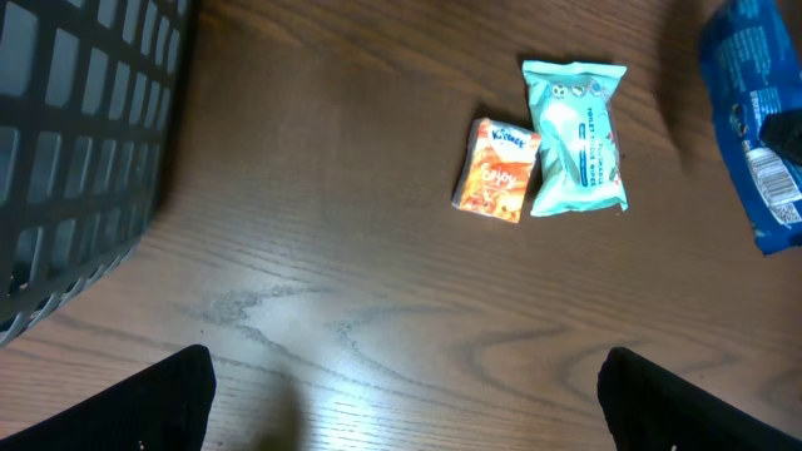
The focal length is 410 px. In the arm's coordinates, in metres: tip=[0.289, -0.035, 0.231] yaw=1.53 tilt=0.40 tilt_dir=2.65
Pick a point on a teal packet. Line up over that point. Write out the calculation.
Teal packet: pixel (572, 88)
Going straight down, the gripper lands at: (349, 238)
Gap right in the image ~ 0.167 m
Gap up in the image ~ 0.119 m
Image right, in the arm's axes = (cos(yaw), sin(yaw)) = (cos(1.53), sin(1.53)) = (0.041, 0.999)
Image up, in the arm's axes = (-sin(yaw), cos(yaw)) = (-0.999, 0.041)
Move = gap right * image right + gap up * image up = 0.167 * (0.041, 0.999) + 0.119 * (-0.999, 0.041) = (-0.112, 0.172) m
Goal = tip + move = (0.289, -0.035) + (-0.112, 0.172) = (0.177, 0.137) m
Length of the move = sqrt((-0.112)**2 + 0.172**2) = 0.205 m
Lined up already (within 0.02 m)? 0.205 >= 0.02, so no
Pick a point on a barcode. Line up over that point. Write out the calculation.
Barcode: pixel (778, 187)
Going straight down, the gripper lands at: (349, 238)
Gap right in the image ~ 0.271 m
Gap up in the image ~ 0.044 m
Image right, in the arm's axes = (cos(yaw), sin(yaw)) = (cos(1.53), sin(1.53)) = (0.041, 0.999)
Image up, in the arm's axes = (-sin(yaw), cos(yaw)) = (-0.999, 0.041)
Move = gap right * image right + gap up * image up = 0.271 * (0.041, 0.999) + 0.044 * (-0.999, 0.041) = (-0.033, 0.273) m
Goal = tip + move = (0.289, -0.035) + (-0.033, 0.273) = (0.256, 0.238) m
Length of the move = sqrt((-0.033)**2 + 0.273**2) = 0.275 m
Lined up already (within 0.02 m)? 0.275 >= 0.02, so no
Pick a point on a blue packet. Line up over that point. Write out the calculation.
Blue packet: pixel (747, 55)
Going straight down, the gripper lands at: (349, 238)
Gap right in the image ~ 0.257 m
Gap up in the image ~ 0.132 m
Image right, in the arm's axes = (cos(yaw), sin(yaw)) = (cos(1.53), sin(1.53)) = (0.041, 0.999)
Image up, in the arm's axes = (-sin(yaw), cos(yaw)) = (-0.999, 0.041)
Move = gap right * image right + gap up * image up = 0.257 * (0.041, 0.999) + 0.132 * (-0.999, 0.041) = (-0.121, 0.262) m
Goal = tip + move = (0.289, -0.035) + (-0.121, 0.262) = (0.168, 0.227) m
Length of the move = sqrt((-0.121)**2 + 0.262**2) = 0.289 m
Lined up already (within 0.02 m)? 0.289 >= 0.02, so no
